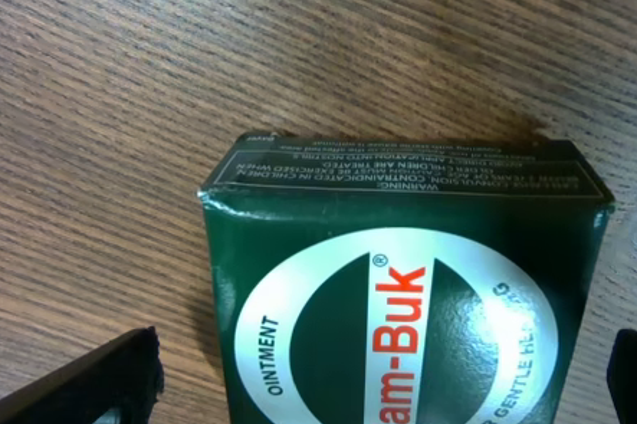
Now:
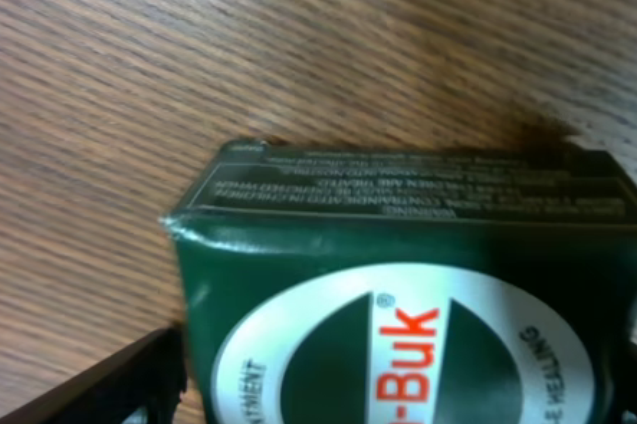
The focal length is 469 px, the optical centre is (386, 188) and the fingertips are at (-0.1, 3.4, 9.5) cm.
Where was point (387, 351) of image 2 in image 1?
[382, 305]
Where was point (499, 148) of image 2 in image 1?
[477, 139]
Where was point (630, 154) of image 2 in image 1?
[591, 144]
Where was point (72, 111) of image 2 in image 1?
[107, 107]
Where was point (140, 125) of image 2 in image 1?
[166, 120]
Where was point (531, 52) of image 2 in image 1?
[502, 56]
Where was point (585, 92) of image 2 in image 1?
[550, 90]
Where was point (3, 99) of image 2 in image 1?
[47, 97]
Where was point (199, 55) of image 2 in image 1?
[219, 59]
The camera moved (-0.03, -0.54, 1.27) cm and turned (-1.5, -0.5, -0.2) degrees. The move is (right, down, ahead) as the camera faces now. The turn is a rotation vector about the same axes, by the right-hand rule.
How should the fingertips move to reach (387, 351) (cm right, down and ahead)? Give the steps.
Same point in image 1: (382, 305)
Lens distortion: small
With the camera's turn undone = (382, 305) rotated by (1.5, 0.5, 0.2) degrees = (386, 292)
Parallax in y = 292 - 351 = -59 px
Pixels from centre = 292 - 188 = 104 px
Depth = (focal length × move down - pixels from centre × move ahead) / parallax = (469 × (-0.54) - 104 × 1.27) / (-59) = (-253.26 - 132.08) / (-59) = -385.34 / (-59) = 6.5 cm
Right of the camera = (x - centre x) × depth / focal length = (387 - 386) × 6.5 / 469 = 0.0 cm
Down from the camera = (y - centre y) × depth / focal length = (351 - 188) × 6.5 / 469 = 2.3 cm
Offset = (right, down, depth) - fingertips = (0.0, 2.3, 6.5) - (-0.1, 3.4, 9.5) = (0.1, -1.1, -3.0) cm
Between the fingers? no
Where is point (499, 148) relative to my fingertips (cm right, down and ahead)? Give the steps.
Same point in image 1: (477, 139)
Lens distortion: small
With the camera's turn undone = (477, 139) rotated by (1.5, 0.5, 0.2) degrees = (482, 127)
Parallax in y = 127 - 148 = -21 px
Pixels from centre = 127 - 188 = -61 px
Depth = (focal length × move down - pixels from centre × move ahead) / parallax = (469 × (-0.54) - (-61) × 1.27) / (-21) = (-253.26 - (-77.47)) / (-21) = -175.79 / (-21) = 8.4 cm
Right of the camera = (x - centre x) × depth / focal length = (499 - 386) × 8.4 / 469 = 2.0 cm
Down from the camera = (y - centre y) × depth / focal length = (148 - 188) × 8.4 / 469 = -0.7 cm
Offset = (right, down, depth) - fingertips = (2.0, -0.7, 8.4) - (-0.1, 3.4, 9.5) = (2.1, -4.1, -1.1) cm
Between the fingers? no
